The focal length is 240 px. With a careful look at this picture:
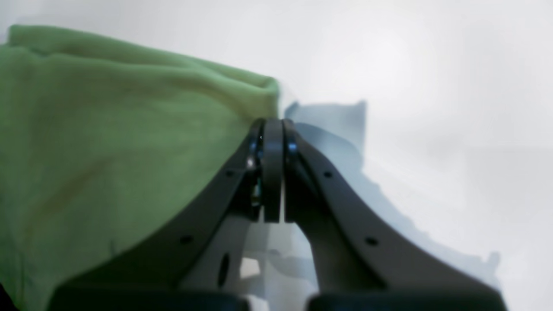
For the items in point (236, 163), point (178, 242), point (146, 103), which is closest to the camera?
point (178, 242)

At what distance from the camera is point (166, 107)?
0.429 ft

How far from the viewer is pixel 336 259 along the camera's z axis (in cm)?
6.5

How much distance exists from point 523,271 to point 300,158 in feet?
0.42

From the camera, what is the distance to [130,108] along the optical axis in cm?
13.3

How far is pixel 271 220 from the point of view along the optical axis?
96 millimetres

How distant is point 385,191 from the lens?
123 mm

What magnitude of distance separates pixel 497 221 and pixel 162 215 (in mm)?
174

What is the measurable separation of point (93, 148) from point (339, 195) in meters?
0.14

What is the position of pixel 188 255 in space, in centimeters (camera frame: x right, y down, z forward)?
(-2.0, 2.2, 5.2)

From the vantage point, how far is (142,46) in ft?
0.43

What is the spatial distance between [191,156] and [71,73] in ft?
0.28

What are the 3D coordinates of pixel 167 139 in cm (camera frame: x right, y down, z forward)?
(-6.1, -0.9, 13.1)

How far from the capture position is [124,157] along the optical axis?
0.447 ft

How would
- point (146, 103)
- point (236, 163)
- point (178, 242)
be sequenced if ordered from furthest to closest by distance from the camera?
point (146, 103) > point (236, 163) > point (178, 242)

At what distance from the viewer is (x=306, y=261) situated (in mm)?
144

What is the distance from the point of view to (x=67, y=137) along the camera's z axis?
140 mm

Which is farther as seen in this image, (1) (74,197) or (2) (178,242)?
(1) (74,197)

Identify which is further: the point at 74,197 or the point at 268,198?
the point at 74,197

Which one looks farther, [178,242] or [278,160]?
[278,160]

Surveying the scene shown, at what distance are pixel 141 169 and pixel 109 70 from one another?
58mm

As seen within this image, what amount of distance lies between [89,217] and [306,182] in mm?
143

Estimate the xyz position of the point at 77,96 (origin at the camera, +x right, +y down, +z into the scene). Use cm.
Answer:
(-11.6, -3.5, 13.6)
